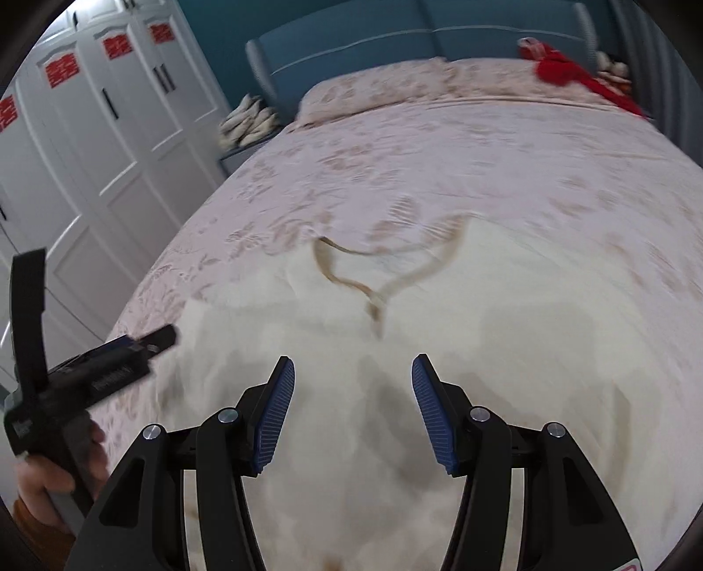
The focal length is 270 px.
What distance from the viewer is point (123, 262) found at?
898 mm

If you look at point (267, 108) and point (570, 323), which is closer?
point (570, 323)

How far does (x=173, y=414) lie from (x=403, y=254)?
1.047ft

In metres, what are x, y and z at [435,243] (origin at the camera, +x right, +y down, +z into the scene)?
(0.098, -0.062, 0.309)

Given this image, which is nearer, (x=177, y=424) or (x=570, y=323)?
(x=570, y=323)

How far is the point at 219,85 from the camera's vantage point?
1.304 metres

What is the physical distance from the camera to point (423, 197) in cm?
37.8

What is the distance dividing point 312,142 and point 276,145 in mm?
249

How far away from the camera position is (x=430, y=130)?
57.1 centimetres

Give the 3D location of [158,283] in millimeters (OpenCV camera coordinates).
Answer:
(-421, -26, 483)

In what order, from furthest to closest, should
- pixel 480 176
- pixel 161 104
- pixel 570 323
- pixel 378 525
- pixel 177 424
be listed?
pixel 161 104 > pixel 480 176 > pixel 177 424 > pixel 570 323 > pixel 378 525

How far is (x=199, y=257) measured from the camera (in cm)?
49.2

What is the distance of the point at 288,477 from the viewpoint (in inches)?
6.74

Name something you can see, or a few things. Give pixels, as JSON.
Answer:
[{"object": "teal headboard", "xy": [395, 39]}]

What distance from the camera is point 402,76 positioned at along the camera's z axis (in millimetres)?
798

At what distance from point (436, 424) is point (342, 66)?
1487 mm

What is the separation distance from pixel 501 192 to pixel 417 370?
0.341 m

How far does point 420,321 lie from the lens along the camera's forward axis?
245 mm
